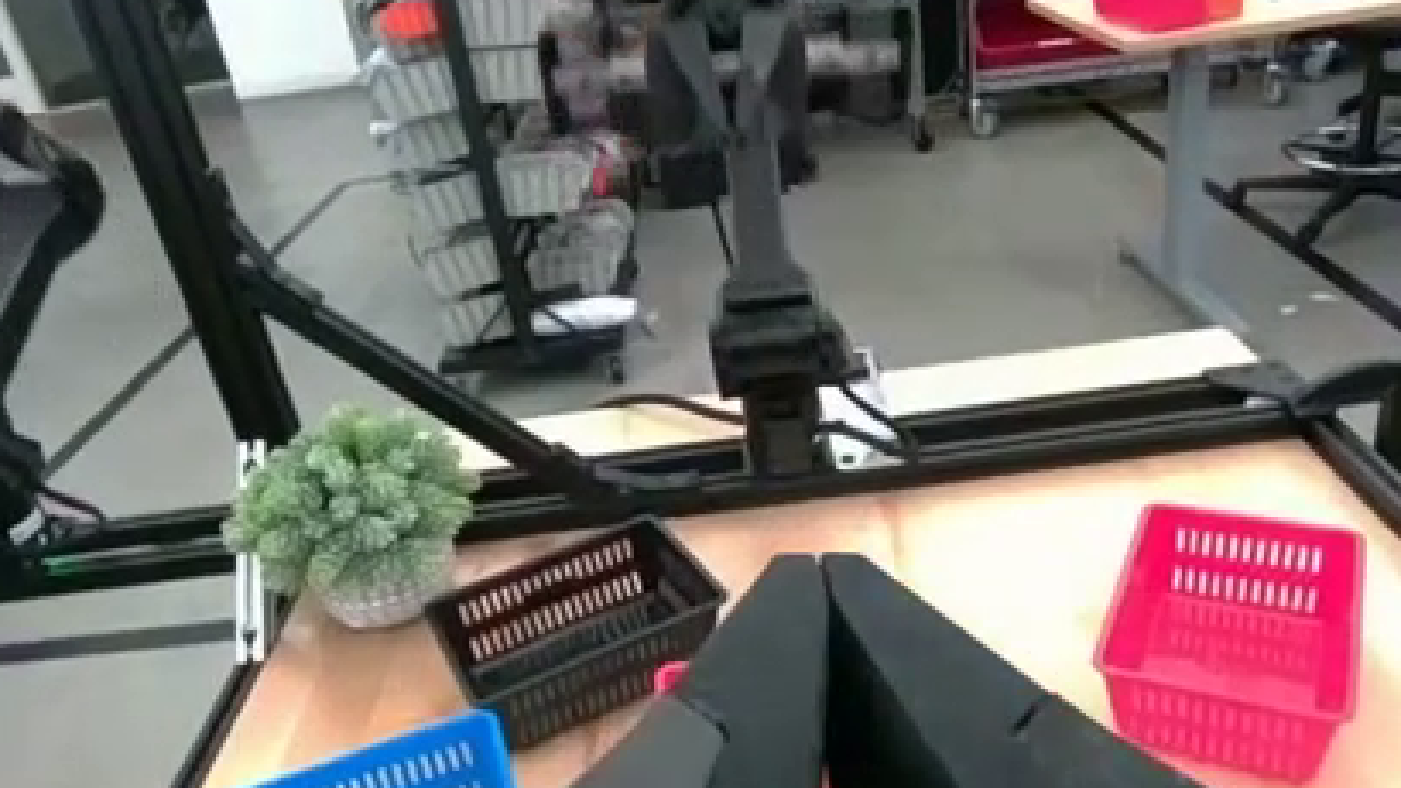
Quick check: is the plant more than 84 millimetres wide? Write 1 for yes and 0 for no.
1
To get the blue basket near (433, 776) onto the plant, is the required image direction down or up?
Up.
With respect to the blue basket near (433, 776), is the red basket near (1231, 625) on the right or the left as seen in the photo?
Right.
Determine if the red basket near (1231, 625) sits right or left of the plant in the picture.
Right.
